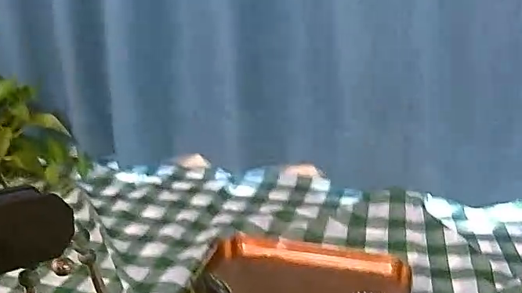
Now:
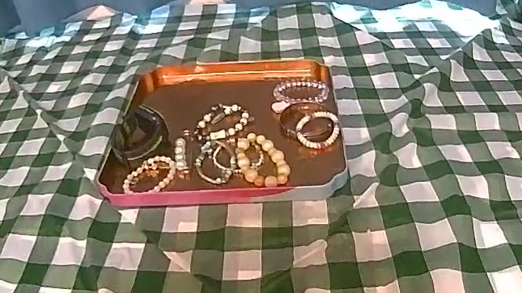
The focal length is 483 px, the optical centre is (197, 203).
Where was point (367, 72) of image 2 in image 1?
[448, 276]
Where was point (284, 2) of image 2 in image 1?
[378, 187]
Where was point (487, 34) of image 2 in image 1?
out of view
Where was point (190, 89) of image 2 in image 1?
[267, 265]
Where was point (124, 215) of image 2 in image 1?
out of view
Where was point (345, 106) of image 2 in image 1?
out of view
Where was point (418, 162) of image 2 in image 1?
out of view
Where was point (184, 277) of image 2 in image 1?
out of view
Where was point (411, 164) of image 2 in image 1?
out of view
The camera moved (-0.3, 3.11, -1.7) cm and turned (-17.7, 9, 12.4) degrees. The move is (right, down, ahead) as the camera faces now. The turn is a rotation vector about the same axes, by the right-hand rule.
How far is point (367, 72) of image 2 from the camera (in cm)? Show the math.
Same point in image 1: (448, 276)
Lens distortion: too large to triangulate
Depth ~ 59.1 cm
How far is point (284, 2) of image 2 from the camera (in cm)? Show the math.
Same point in image 1: (378, 187)
Lens distortion: too large to triangulate
Depth ~ 72.8 cm
